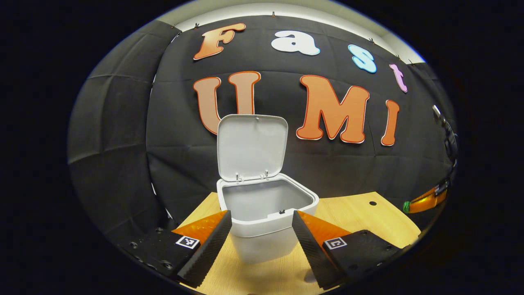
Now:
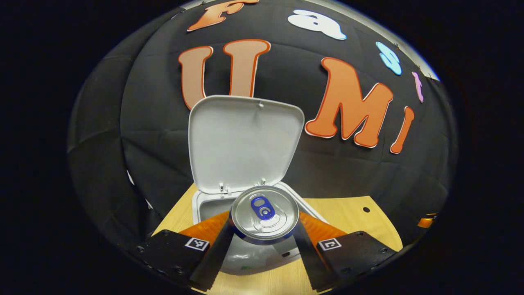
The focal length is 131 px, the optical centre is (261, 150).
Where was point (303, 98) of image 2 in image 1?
[291, 111]
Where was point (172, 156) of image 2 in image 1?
[193, 167]
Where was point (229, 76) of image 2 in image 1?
[236, 101]
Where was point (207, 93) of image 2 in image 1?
[221, 116]
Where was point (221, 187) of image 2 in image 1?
[236, 176]
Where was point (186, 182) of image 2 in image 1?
[205, 192]
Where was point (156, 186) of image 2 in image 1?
[176, 196]
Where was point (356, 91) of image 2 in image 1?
[332, 98]
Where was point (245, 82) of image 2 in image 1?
[247, 105]
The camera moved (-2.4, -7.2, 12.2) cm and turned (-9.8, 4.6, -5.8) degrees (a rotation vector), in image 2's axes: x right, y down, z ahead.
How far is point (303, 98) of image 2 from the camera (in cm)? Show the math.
In image 1: (291, 111)
Lens distortion: too large to triangulate
Depth by eye ≈ 35.7 cm
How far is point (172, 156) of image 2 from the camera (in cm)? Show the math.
In image 1: (193, 167)
Lens distortion: too large to triangulate
Depth by eye ≈ 49.3 cm
